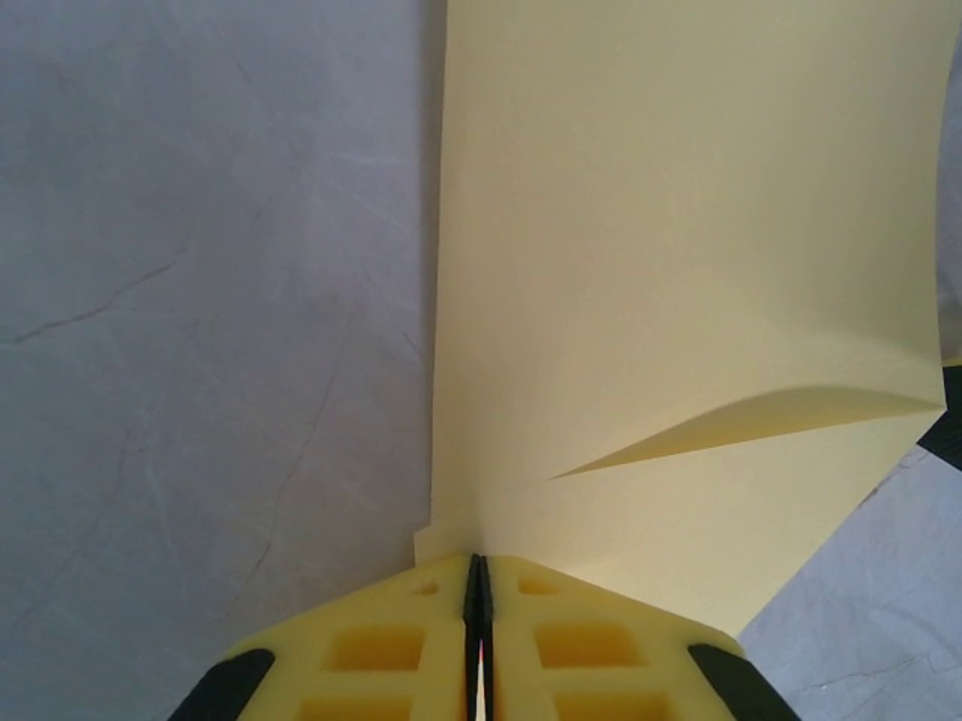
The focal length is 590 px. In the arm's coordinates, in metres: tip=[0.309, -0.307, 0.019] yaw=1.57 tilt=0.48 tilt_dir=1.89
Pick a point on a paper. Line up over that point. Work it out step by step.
Paper: pixel (686, 263)
Going straight down, the gripper lands at: (474, 581)
Error right in the picture: about 0.036 m
Error up in the picture: about 0.048 m
Picture right, in the arm's axes = (cos(yaw), sin(yaw)) = (cos(1.57), sin(1.57)) = (0.001, 1.000)
Picture up, in the arm's axes = (-sin(yaw), cos(yaw)) = (-1.000, 0.001)
Move = error right * picture right + error up * picture up = 0.036 * (0.001, 1.000) + 0.048 * (-1.000, 0.001) = (-0.048, 0.036) m
Goal = tip + move = (0.309, -0.307) + (-0.048, 0.036) = (0.261, -0.271) m
Distance to move = sqrt((-0.048)^2 + 0.036^2) = 0.060 m
Lined up before the move (within 0.02 m)? 0.060 >= 0.02, so no
